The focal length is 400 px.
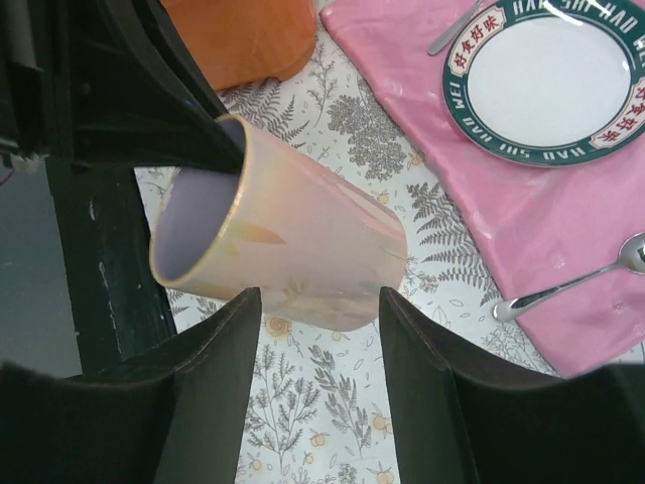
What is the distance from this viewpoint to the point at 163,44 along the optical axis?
0.168 metres

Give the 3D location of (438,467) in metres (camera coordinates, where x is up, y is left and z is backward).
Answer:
(-0.041, -0.022, -0.073)

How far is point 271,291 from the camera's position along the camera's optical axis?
0.180 meters

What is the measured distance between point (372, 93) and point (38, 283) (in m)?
0.486

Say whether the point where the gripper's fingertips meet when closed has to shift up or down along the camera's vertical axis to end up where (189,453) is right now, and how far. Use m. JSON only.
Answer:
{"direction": "down", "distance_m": 0.018}

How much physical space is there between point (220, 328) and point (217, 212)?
13.2 cm

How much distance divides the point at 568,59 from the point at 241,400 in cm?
45.2

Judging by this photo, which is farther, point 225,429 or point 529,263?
point 529,263

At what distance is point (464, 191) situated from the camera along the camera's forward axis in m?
0.380

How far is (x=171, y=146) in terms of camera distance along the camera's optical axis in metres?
0.190

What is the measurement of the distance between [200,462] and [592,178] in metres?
0.410

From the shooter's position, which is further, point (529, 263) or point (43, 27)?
point (529, 263)

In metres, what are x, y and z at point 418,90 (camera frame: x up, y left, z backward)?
(0.171, -0.105, -0.431)

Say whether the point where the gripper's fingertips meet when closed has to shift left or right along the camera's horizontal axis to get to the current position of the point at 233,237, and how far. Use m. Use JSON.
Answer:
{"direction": "left", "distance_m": 0.033}

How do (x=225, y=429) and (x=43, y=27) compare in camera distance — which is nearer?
(x=225, y=429)

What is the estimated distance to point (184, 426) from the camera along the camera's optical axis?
68 millimetres

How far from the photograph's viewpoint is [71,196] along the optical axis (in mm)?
532

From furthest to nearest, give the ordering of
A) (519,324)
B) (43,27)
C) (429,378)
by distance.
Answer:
1. (519,324)
2. (43,27)
3. (429,378)

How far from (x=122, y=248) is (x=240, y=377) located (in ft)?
1.445

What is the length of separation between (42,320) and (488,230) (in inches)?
21.10

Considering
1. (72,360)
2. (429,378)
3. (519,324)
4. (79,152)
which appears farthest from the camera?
(72,360)

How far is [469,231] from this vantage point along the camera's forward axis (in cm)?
38.8

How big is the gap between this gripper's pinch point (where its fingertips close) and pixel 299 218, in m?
0.038

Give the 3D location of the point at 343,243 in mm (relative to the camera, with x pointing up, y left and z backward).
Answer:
(1, -10, -188)

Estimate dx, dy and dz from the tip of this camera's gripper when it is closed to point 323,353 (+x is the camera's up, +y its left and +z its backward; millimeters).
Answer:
(-88, -2, -247)

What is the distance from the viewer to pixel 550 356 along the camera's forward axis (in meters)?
0.336

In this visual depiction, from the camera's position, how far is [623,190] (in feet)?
1.164
